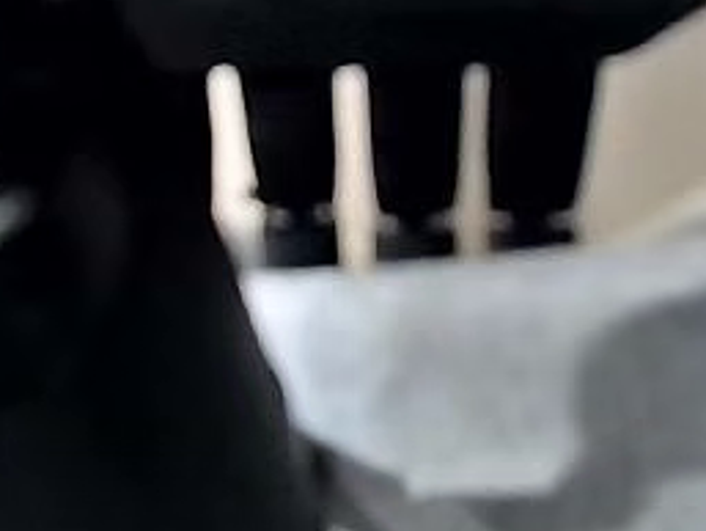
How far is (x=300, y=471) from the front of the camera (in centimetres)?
9.2

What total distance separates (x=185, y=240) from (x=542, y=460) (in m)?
0.074

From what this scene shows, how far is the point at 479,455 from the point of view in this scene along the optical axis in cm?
12.4

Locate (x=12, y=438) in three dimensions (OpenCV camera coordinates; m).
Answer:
(-0.025, 0.013, 0.064)

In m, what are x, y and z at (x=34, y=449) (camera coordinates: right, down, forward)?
(-0.024, 0.014, 0.065)

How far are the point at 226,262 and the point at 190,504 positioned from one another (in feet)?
0.070

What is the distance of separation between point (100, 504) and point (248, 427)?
0.014 m

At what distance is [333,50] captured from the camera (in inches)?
2.86

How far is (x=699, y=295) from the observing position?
12.2 centimetres

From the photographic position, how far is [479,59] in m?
0.081

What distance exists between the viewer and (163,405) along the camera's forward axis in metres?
0.069

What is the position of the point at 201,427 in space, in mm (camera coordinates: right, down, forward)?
(-13, 14, 72)

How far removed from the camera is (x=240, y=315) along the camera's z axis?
7.4cm

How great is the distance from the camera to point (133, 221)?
6.3 centimetres

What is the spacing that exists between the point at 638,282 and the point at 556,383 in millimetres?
21

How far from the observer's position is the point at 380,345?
0.132 m
